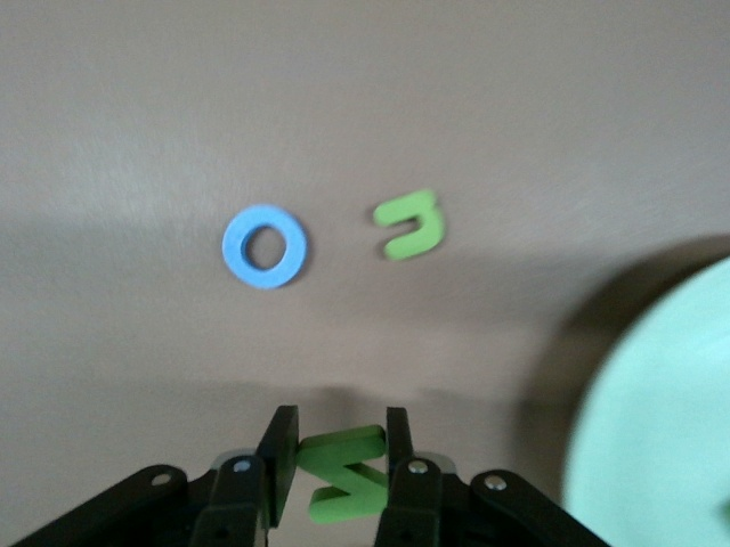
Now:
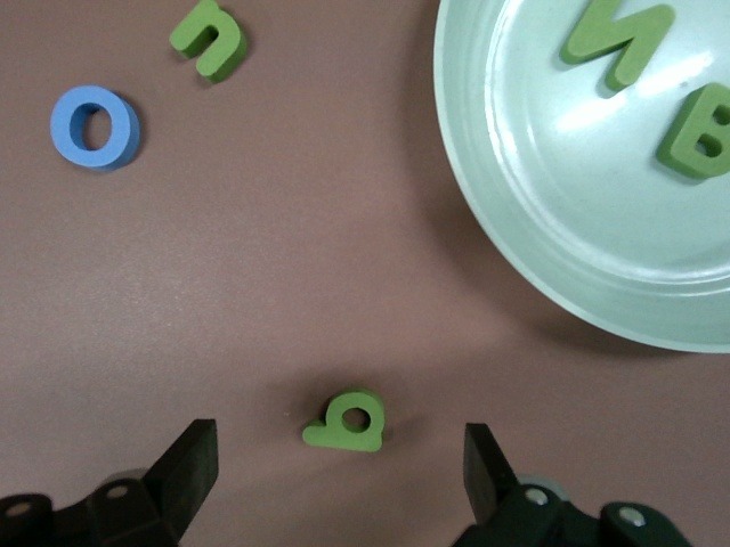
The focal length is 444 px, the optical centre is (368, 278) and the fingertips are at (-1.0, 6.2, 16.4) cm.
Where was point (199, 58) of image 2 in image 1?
[393, 238]
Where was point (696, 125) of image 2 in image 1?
out of view
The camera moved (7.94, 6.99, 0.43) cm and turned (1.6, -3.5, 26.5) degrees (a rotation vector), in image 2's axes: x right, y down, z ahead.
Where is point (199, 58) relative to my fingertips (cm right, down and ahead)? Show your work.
Same point in image 1: (393, 238)
Lens distortion: small
Without the rotation = (393, 238) rotated by (-1.6, 3.5, -26.5) degrees = (402, 237)
Parallax in x = 402 - 199 = 203 px
Pixels from centre = 402 - 368 = 34 px
Depth = (focal length * move right - pixels from centre * move ahead) / parallax = (444 * 7.94 - 34 * 0.43) / 203 = (3525.36 - 14.62) / 203 = 3510.74 / 203 = 17.3 cm
Right of the camera ~ -6.7 cm
Down from the camera ~ -8.7 cm
From the fingertips = (right, down, depth) - fingertips = (-6.7, -8.7, 17.3) - (-1.0, 6.2, 16.4) = (-5.7, -14.9, 0.9) cm
Would closing now pinch that exact spot? no
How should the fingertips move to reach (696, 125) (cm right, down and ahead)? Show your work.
Same point in image 1: out of view, so can't triangulate
Estimated depth ~ 16.2 cm
Right of the camera = (x - centre x) * depth / focal length = (696 - 368) * 16.2 / 444 = 12.0 cm
Down from the camera = (y - centre y) * depth / focal length = (125 - 278) * 16.2 / 444 = -5.6 cm
From the fingertips = (right, down, depth) - fingertips = (12.0, -5.6, 16.2) - (-1.0, 6.2, 16.4) = (13.0, -11.8, -0.2) cm
Would closing now pinch that exact spot? no
